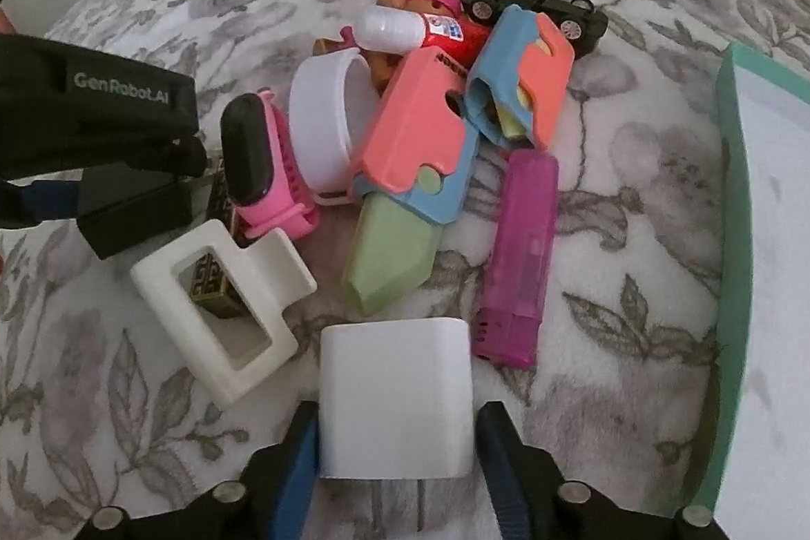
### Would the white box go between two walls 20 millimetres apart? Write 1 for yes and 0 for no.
0

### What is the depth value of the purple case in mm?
Roughly 132 millimetres.

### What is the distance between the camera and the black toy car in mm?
Maybe 163 millimetres.

